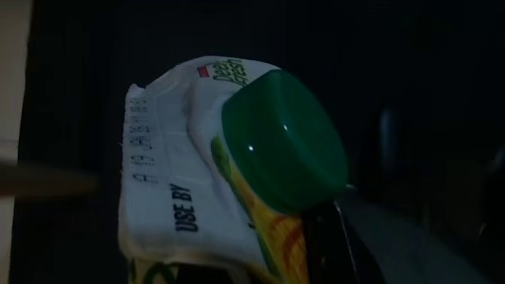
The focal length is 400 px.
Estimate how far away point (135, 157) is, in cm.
7.2
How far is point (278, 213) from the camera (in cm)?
7.4
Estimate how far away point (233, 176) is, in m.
0.072
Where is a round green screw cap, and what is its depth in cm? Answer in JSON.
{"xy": [284, 138], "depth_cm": 6.8}
